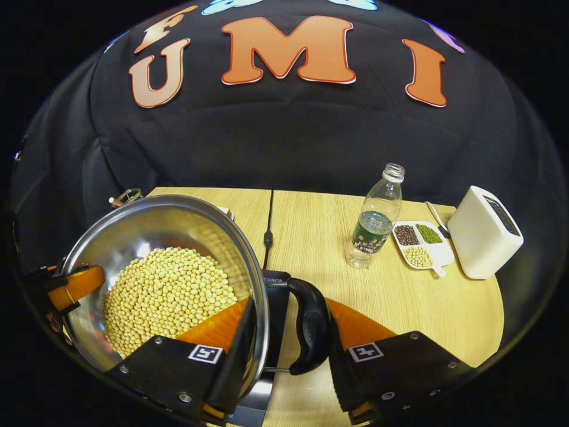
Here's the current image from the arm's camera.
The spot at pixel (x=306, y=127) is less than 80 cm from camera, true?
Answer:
yes
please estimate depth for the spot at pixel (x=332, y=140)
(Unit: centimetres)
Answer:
I'd say 45.5 cm.
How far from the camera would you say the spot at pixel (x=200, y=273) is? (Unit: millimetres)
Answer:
Looks like 197 mm.
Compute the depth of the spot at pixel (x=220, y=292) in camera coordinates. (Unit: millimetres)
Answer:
Roughly 180 mm from the viewpoint.
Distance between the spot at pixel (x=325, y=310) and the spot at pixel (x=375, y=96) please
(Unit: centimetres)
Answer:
roughly 51.1 cm
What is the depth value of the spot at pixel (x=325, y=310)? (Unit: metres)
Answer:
Roughly 0.115 m from the viewpoint.
